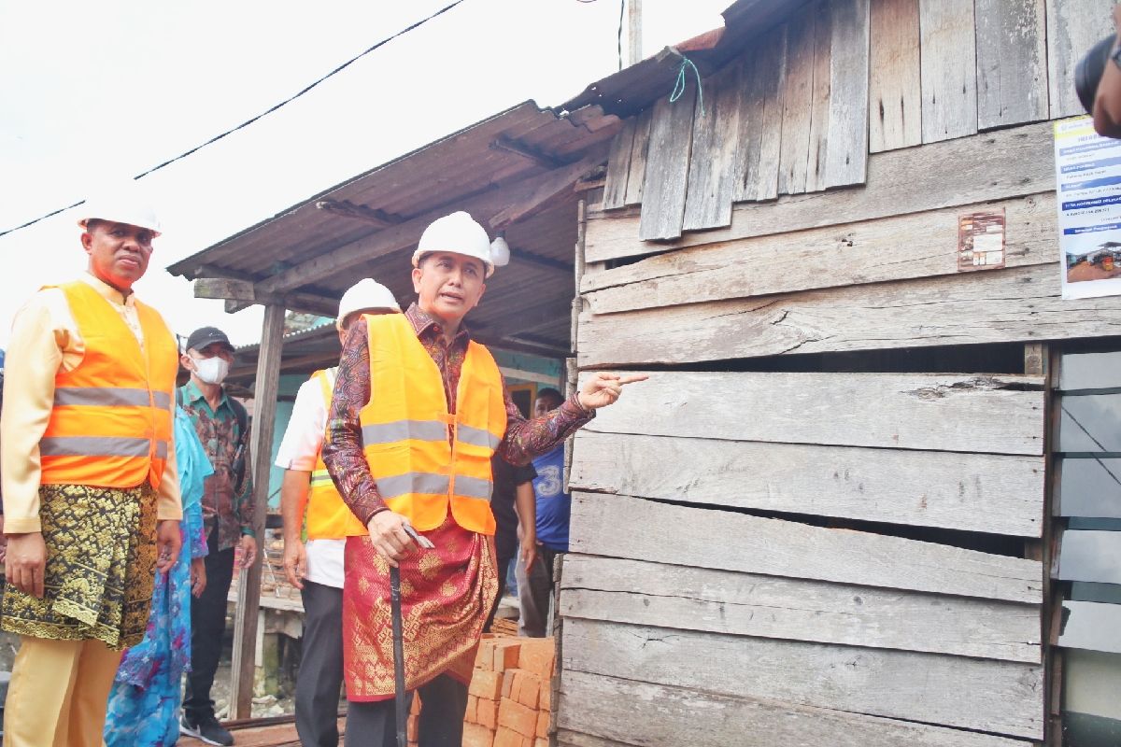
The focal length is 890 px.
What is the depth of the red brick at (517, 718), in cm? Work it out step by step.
Endpoints: (498, 710), (536, 724)
Physical size ≈ 21.3 cm
Apparent size = √((536 − 498)² + (724 − 710)²) = 40 px
Depth = focal length × physical size / apparent size = 890 × 21.3 / 40 = 473.9 cm
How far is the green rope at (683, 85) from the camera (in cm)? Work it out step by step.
Endpoints: (680, 55), (702, 114)
Physical size ≈ 29.2 cm
Apparent size = √((702 − 680)² + (114 − 55)²) = 63 px
Depth = focal length × physical size / apparent size = 890 × 29.2 / 63 = 412.5 cm
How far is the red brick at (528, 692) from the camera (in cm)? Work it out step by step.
Endpoints: (530, 673), (524, 705)
Physical size ≈ 17.3 cm
Apparent size = √((530 − 524)² + (705 − 673)²) = 33 px
Depth = focal length × physical size / apparent size = 890 × 17.3 / 33 = 466.6 cm
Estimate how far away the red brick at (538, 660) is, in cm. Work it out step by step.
Endpoints: (541, 638), (541, 677)
Physical size ≈ 21.2 cm
Apparent size = 677 − 638 = 39 px
Depth = focal length × physical size / apparent size = 890 × 21.2 / 39 = 483.8 cm
